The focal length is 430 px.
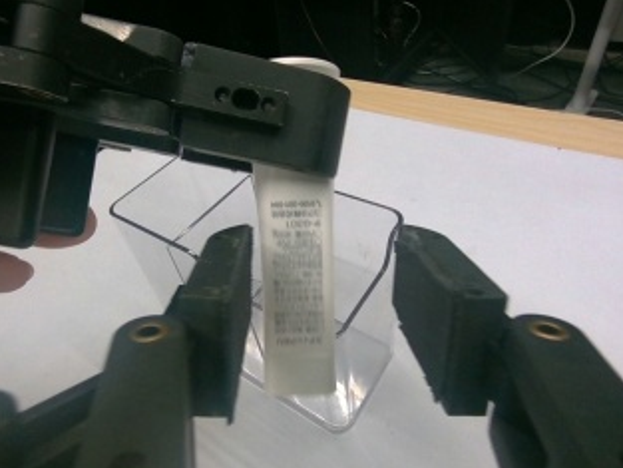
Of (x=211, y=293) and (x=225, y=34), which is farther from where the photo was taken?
(x=225, y=34)

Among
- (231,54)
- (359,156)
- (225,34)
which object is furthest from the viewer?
(225,34)

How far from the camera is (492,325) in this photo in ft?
0.245

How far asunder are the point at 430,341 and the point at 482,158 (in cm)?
31.4

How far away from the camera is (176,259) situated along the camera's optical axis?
188 mm

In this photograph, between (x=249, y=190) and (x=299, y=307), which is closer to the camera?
(x=299, y=307)

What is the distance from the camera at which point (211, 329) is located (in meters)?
0.070

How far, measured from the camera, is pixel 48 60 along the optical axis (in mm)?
71

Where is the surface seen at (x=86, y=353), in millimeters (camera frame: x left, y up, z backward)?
(141, -75, -263)

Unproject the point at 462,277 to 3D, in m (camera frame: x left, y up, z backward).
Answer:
(-0.027, -0.008, -0.081)

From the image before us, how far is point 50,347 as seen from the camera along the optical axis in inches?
10.56

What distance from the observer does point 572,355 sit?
0.212 feet

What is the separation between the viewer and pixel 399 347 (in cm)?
24.7

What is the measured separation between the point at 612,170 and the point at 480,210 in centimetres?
10.8

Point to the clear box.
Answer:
[355, 371]

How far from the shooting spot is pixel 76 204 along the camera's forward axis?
0.133 metres

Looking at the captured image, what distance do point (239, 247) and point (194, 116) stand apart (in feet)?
0.103

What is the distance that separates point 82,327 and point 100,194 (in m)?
0.156
